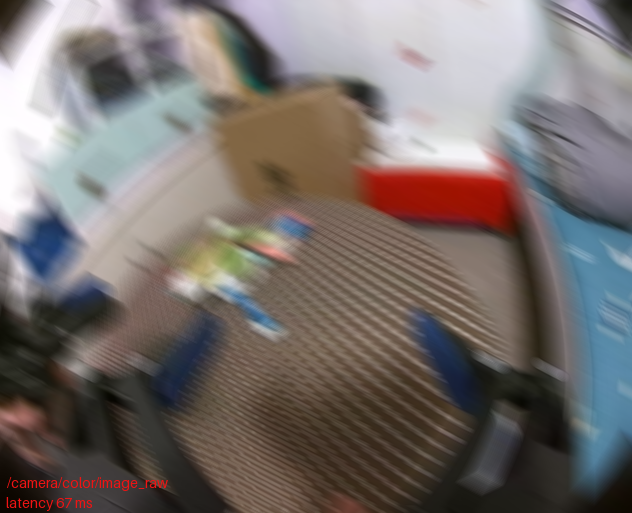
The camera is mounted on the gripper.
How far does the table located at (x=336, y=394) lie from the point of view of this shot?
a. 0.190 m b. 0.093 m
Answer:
a.
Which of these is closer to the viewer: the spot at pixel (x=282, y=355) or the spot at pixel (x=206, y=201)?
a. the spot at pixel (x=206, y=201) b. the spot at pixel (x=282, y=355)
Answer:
b.
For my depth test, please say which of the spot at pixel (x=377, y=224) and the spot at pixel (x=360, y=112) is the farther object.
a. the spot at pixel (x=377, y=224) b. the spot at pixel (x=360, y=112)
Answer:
b.
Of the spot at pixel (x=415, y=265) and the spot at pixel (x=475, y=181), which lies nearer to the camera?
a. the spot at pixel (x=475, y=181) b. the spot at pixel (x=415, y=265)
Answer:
b.
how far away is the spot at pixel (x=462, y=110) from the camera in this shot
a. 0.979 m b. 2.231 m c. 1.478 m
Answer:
a.
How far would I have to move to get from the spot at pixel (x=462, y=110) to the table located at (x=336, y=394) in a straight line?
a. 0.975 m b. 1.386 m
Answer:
b.
